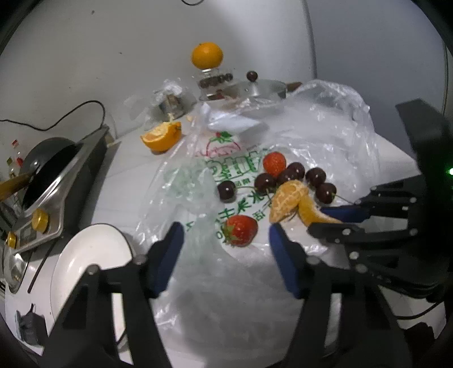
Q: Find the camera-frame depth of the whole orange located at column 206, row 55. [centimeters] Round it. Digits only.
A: 39
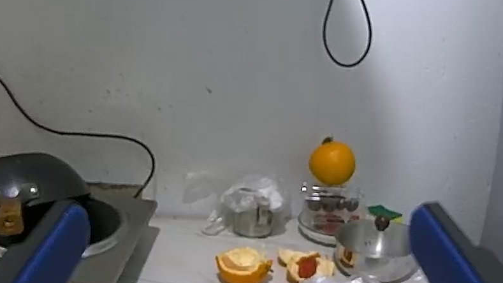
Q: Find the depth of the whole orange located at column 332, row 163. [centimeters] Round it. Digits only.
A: 75
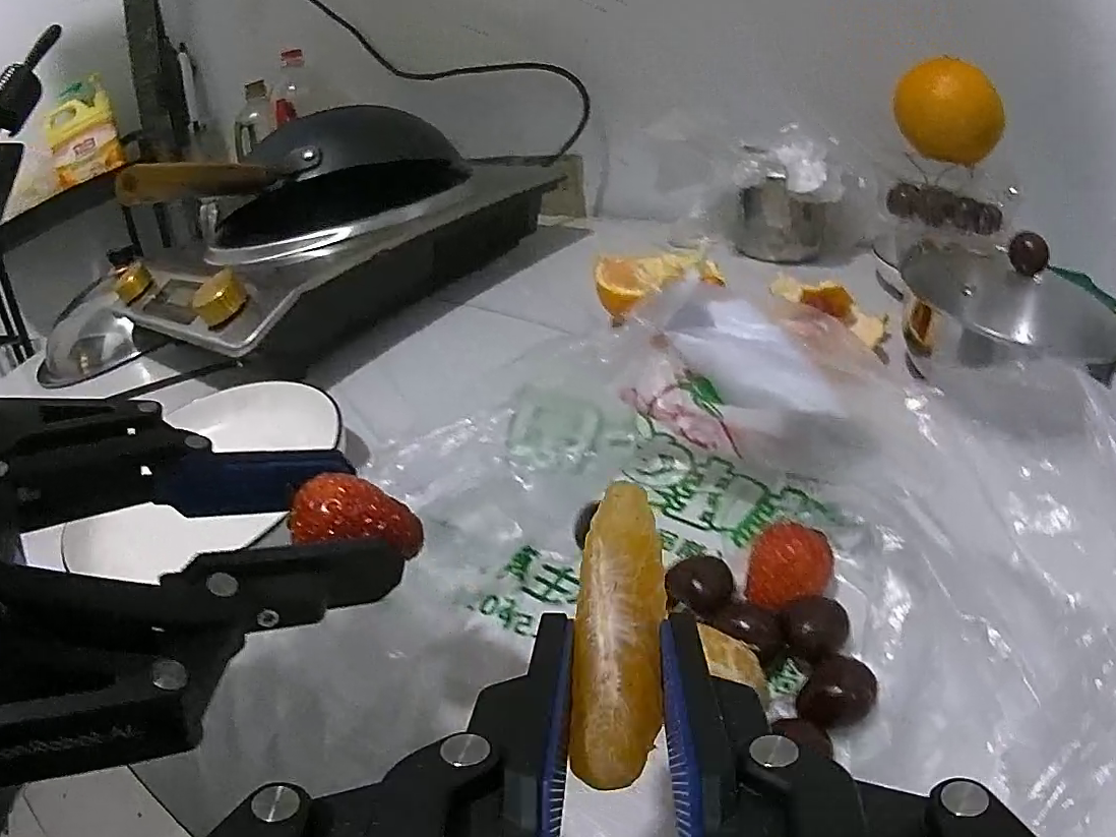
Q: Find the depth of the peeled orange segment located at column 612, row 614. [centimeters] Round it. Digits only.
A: 11
